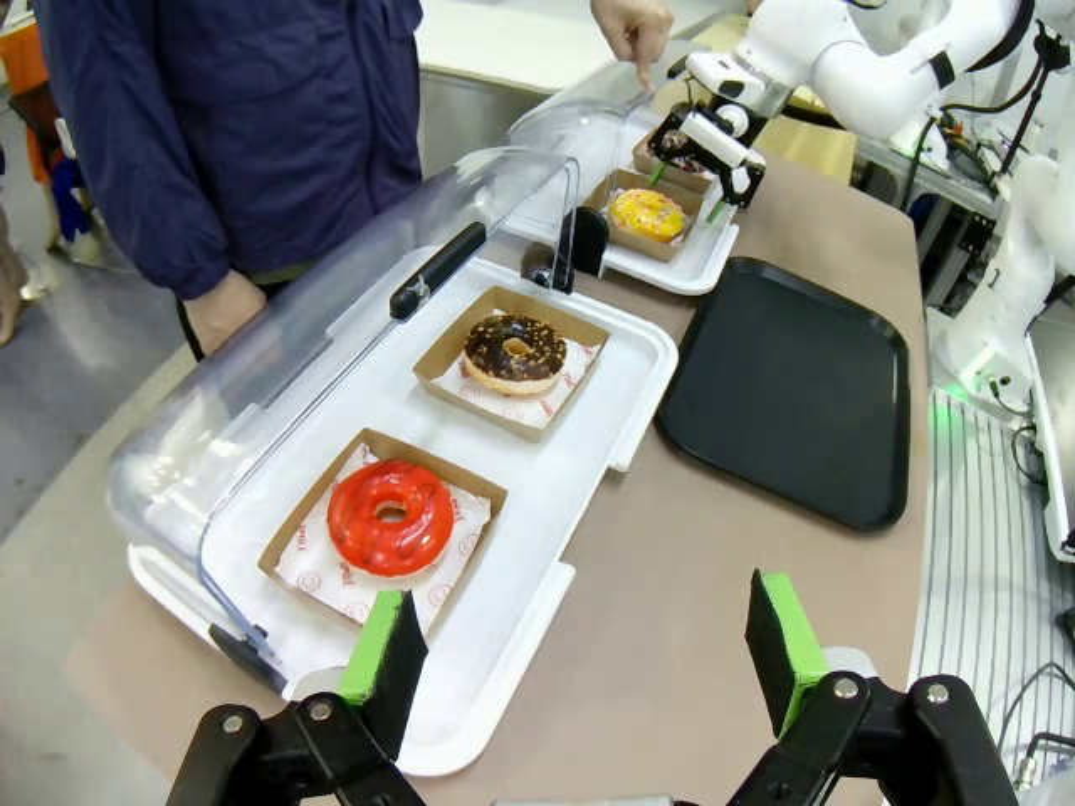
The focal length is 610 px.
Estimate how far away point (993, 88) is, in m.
1.579
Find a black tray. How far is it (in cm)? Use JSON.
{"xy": [790, 393], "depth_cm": 59.9}
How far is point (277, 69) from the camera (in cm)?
48.5
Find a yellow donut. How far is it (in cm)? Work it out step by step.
Location: (640, 210)
Edge pixels: (613, 201), (685, 225)
Span in pixels = sqrt((685 - 613)^2 + (225 - 201)^2) = 76 px
True span ≈ 9.5 cm
Distance = focal length * true span / span in pixels = 610 * 9.5 / 76 = 76.2 cm
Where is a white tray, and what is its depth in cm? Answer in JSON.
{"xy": [482, 642], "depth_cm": 40.4}
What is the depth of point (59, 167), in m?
1.666
